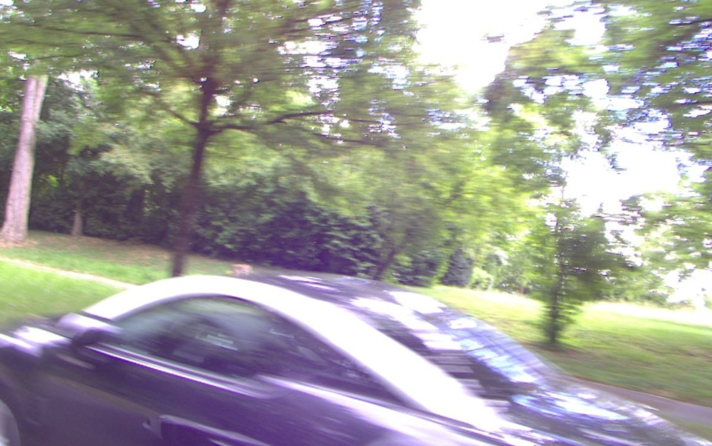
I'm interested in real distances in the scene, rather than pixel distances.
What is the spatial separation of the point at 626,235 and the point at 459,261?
1582 cm

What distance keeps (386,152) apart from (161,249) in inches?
547

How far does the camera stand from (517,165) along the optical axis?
11434 mm

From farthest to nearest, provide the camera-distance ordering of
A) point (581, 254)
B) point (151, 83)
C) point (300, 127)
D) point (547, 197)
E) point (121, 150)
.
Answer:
point (121, 150), point (581, 254), point (547, 197), point (151, 83), point (300, 127)

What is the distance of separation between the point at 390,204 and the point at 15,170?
535 inches

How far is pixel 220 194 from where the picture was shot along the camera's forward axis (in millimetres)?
19087

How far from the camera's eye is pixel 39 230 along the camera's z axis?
2367 cm

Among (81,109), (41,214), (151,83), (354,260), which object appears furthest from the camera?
(41,214)

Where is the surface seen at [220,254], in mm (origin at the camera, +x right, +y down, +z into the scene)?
(-4485, 1001, 19798)

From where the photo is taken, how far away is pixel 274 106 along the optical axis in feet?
32.9

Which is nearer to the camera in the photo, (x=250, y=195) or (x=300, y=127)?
(x=300, y=127)

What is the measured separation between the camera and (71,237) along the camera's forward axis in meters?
22.2

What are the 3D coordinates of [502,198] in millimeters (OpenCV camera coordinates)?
(3390, -527, 13631)

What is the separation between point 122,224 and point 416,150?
1602 cm

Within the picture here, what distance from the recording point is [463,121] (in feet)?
25.7

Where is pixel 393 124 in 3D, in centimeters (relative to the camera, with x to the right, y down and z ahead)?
(50, -126, 802)

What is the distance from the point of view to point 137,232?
21370mm

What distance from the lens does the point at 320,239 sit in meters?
18.4

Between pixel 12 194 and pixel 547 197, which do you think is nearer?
pixel 547 197

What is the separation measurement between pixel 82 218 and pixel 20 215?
8.00 feet

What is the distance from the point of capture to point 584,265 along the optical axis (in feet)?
39.2

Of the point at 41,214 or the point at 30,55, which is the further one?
the point at 41,214

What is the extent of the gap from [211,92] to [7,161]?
1855 centimetres
